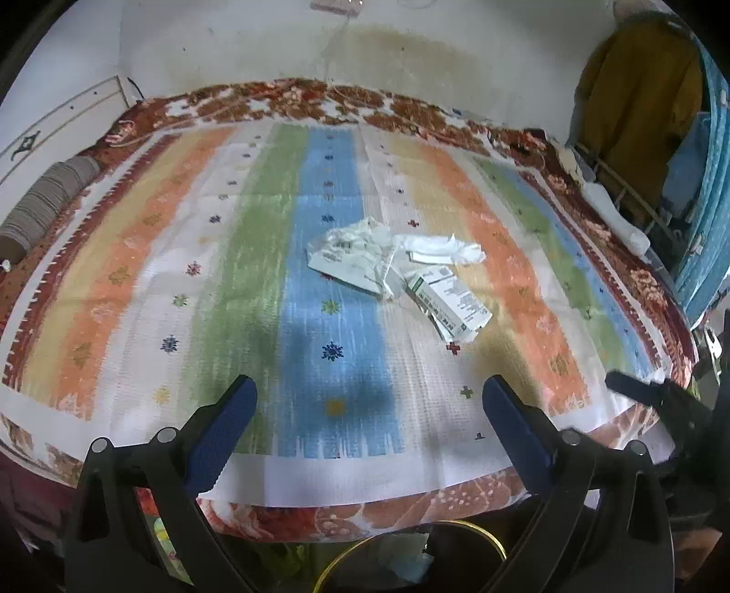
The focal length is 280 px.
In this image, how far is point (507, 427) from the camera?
8.7cm

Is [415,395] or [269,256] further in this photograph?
[269,256]

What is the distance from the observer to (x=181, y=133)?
0.60 m

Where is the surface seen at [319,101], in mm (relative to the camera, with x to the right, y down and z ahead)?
(-178, -718, 806)

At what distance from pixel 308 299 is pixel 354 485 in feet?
0.70

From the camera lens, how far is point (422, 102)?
908 millimetres

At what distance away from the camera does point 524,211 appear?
0.63 metres

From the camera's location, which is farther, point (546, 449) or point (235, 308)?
point (235, 308)

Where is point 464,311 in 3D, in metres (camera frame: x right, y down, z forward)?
(0.115, 0.012, 0.327)

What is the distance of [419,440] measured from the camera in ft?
0.81

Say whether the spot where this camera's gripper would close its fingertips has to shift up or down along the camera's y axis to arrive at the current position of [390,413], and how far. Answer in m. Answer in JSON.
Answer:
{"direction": "down", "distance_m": 0.076}

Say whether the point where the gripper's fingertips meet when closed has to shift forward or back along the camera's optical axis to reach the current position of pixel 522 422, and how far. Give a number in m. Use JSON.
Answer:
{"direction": "back", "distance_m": 0.053}

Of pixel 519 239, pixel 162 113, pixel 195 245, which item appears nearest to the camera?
pixel 195 245

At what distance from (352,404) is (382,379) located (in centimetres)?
4.1

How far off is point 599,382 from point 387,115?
985 millimetres

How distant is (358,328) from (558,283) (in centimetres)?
42.2

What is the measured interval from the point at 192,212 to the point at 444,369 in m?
0.46

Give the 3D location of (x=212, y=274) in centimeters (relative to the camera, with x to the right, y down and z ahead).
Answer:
(-20.5, -3.5, 32.6)

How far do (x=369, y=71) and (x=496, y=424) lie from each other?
1194 mm

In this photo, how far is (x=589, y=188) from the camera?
2.779 ft

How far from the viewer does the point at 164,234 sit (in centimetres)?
35.2

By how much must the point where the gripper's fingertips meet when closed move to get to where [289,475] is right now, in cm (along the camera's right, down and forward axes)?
(-6.9, 11.8, 7.4)

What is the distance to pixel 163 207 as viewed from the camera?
0.39 m

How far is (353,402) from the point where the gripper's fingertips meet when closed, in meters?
0.15

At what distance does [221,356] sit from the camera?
26.3 cm

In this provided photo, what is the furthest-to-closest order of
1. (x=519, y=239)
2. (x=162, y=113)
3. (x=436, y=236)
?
(x=162, y=113)
(x=519, y=239)
(x=436, y=236)

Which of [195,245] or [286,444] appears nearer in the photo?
[286,444]
